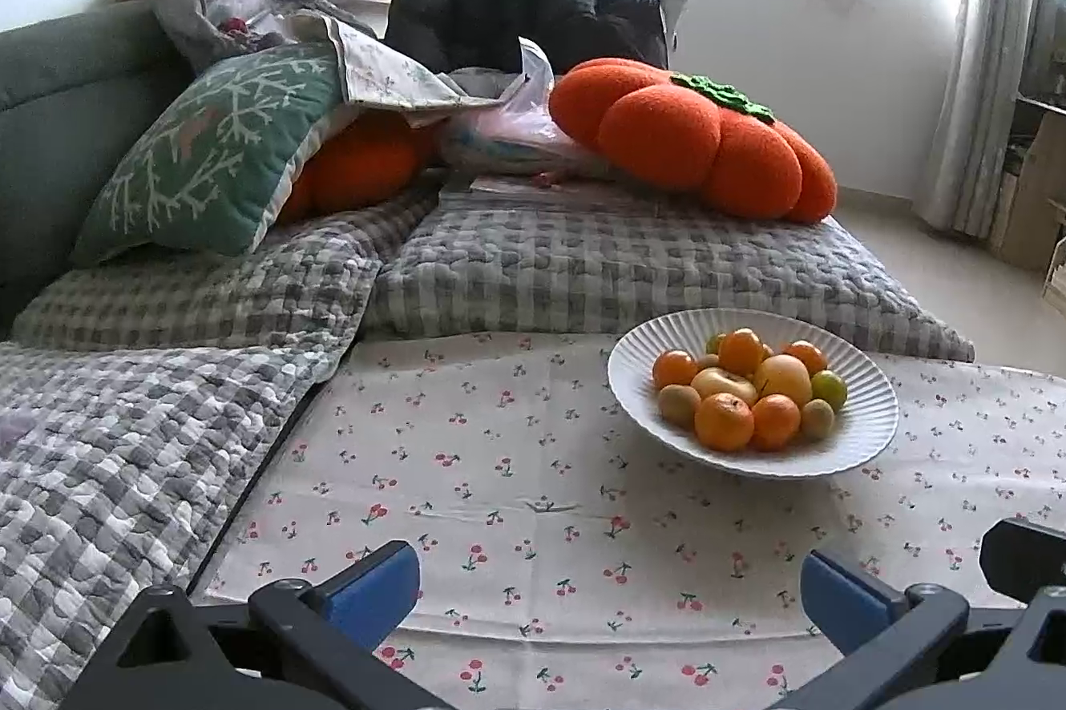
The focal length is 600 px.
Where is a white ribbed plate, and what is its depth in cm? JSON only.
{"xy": [862, 442], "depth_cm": 37.2}
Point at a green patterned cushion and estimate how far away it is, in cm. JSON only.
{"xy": [220, 146], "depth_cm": 46.1}
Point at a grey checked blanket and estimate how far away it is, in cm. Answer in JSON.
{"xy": [132, 426], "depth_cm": 30.5}
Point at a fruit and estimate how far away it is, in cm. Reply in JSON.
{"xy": [749, 394], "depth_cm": 40.5}
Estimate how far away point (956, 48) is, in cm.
174.9
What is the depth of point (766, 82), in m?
2.112
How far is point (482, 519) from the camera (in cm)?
35.7
